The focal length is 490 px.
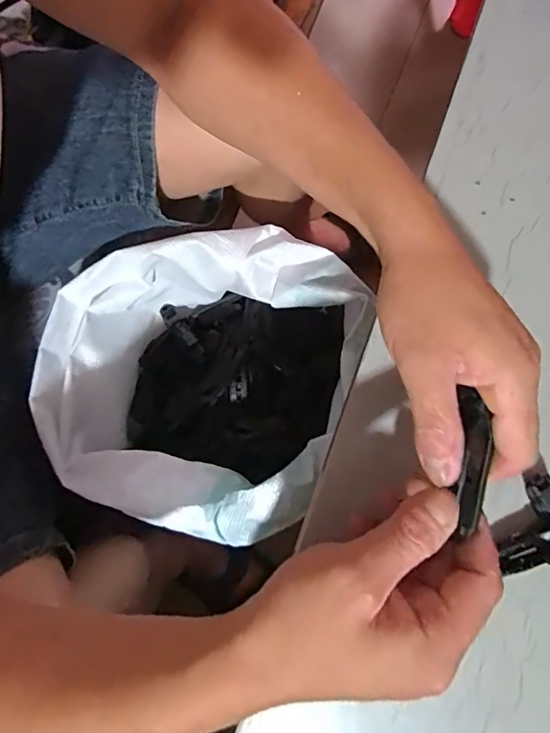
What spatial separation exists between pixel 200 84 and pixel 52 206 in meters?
0.219

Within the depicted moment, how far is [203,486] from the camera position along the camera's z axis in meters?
0.457

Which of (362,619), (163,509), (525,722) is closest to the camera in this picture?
(362,619)

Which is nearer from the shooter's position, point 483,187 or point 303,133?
point 303,133

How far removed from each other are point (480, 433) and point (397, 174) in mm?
145

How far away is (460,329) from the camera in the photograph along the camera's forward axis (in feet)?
0.766

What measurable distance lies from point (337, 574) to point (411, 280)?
0.140m

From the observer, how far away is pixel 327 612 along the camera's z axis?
24.1cm

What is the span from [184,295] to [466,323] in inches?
14.35

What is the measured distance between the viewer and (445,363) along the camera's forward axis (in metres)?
0.235

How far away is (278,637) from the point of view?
0.247 metres

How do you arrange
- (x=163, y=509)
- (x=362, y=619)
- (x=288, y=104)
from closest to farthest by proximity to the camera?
(x=362, y=619) → (x=288, y=104) → (x=163, y=509)

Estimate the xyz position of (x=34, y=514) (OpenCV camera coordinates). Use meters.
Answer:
(-0.191, 0.109, 0.422)

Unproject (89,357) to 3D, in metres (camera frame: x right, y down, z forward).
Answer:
(-0.181, -0.016, 0.486)

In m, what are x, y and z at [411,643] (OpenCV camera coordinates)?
(0.060, 0.115, 0.240)

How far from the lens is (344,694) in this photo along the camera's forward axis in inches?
9.96

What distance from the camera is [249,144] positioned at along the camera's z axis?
0.307 m

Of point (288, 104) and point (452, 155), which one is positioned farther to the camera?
point (452, 155)

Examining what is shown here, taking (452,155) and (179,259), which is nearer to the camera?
(452,155)

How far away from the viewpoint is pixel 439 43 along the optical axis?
2.835 feet

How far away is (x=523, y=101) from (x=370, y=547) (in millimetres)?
330

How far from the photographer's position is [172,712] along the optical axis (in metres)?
0.256

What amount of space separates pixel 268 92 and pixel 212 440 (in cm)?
37.3
